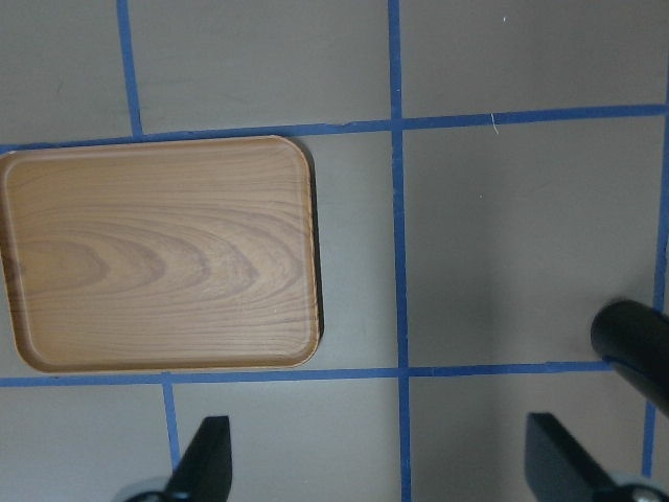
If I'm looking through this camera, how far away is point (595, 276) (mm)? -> 457 mm
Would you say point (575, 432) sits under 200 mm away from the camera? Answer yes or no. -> no
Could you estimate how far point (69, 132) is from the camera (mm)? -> 458 mm
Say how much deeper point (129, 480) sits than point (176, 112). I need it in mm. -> 73 mm
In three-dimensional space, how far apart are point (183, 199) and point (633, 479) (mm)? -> 532 mm
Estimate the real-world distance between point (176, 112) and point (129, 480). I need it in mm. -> 392 mm
